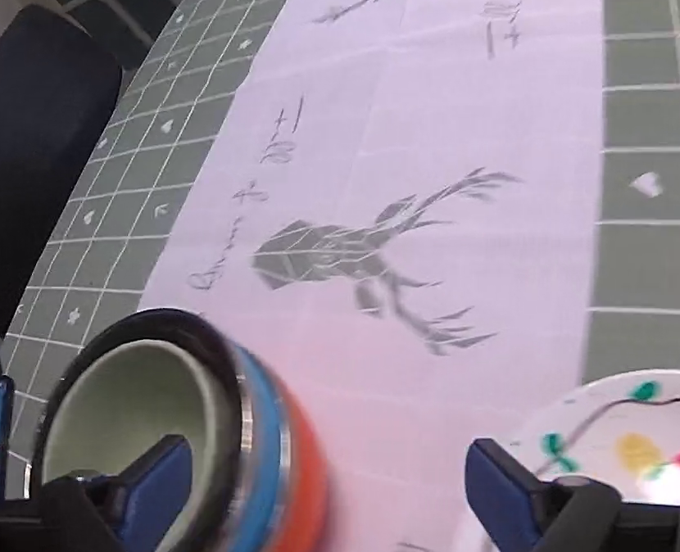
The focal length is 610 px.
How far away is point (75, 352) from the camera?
430 millimetres

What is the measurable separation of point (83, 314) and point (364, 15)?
0.33m

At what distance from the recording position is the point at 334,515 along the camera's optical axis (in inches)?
10.66

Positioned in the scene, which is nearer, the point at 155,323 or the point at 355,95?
the point at 155,323

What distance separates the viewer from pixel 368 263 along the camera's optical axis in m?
0.34

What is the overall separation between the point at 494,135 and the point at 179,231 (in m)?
0.23

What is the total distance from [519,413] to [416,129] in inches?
7.65

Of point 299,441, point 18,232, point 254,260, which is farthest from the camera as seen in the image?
point 18,232

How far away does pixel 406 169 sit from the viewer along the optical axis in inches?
14.25

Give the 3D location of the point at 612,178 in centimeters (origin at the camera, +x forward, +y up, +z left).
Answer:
(29.1, 5.1, -13.9)

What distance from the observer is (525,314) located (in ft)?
0.91

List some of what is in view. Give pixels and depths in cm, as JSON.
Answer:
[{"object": "painted plate", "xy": [660, 456], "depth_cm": 19.7}, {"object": "bowls", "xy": [129, 401], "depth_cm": 25.9}]

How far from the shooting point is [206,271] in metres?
0.40

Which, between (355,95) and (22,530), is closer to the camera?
(22,530)

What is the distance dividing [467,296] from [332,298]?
0.08 meters

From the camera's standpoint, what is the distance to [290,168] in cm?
41.4

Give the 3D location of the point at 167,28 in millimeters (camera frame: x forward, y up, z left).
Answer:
(670, 296, 203)

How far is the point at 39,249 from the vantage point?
64.0 cm
